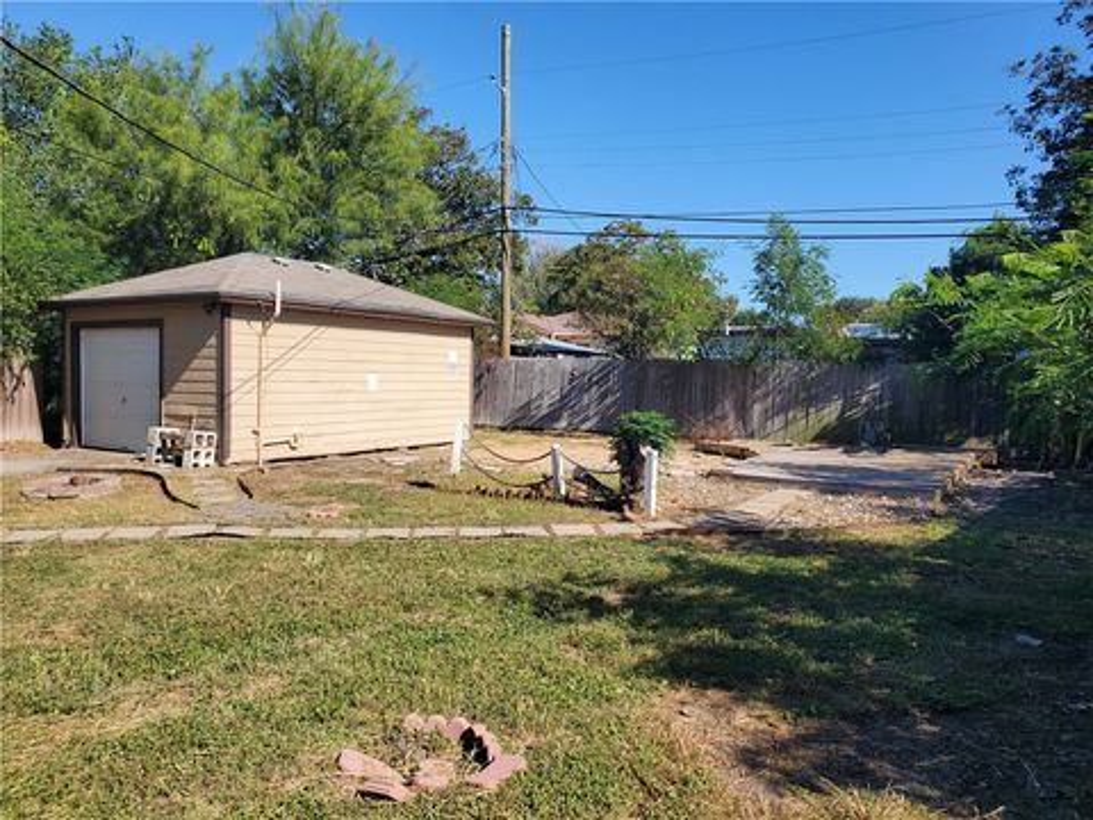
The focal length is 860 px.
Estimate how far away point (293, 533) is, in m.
7.461
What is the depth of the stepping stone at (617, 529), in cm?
784.8
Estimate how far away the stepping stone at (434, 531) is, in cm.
753.9
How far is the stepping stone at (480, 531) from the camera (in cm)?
756.2
